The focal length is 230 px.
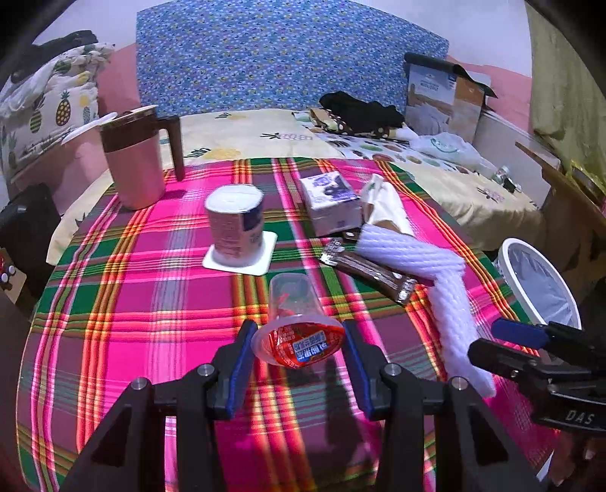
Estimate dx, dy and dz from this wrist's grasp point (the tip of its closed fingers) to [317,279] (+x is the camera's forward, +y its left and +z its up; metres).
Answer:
(0.072, -0.015, 0.022)

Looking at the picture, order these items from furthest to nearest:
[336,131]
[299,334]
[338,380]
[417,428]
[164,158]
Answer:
[336,131], [164,158], [338,380], [299,334], [417,428]

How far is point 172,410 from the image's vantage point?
60 millimetres

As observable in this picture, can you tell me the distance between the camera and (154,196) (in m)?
0.265

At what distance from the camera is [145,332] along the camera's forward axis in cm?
14.7

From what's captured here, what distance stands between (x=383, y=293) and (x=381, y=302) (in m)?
0.010

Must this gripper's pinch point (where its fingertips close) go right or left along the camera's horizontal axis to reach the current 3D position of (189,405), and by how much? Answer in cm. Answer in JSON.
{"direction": "left", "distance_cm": 3.4}

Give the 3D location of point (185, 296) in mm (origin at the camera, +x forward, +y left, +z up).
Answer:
(176, 96, -26)

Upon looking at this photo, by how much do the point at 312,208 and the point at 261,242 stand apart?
59mm

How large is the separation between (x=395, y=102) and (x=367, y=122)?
0.563 metres

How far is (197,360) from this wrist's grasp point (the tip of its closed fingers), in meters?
0.078

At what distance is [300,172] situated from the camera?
13.89 inches

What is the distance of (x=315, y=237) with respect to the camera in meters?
0.243

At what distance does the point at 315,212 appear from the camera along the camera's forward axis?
22.1cm

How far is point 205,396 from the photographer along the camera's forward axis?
0.216 ft

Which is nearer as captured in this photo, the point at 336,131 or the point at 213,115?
the point at 336,131

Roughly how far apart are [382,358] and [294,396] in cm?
7.6

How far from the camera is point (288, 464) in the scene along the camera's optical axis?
99 mm

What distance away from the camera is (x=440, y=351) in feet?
0.514

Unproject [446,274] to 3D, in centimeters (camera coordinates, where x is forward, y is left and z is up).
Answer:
(16.9, -12.3, -0.8)

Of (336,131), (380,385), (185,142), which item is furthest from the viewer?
(336,131)

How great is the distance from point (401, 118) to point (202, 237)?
1195 mm

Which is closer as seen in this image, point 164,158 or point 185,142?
point 164,158

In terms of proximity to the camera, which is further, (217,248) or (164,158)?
(164,158)

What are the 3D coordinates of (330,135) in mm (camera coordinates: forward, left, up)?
(865, -125, 542)

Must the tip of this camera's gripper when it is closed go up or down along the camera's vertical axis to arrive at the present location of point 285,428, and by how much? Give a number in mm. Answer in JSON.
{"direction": "down", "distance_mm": 65}

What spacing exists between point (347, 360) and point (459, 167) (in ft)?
3.823
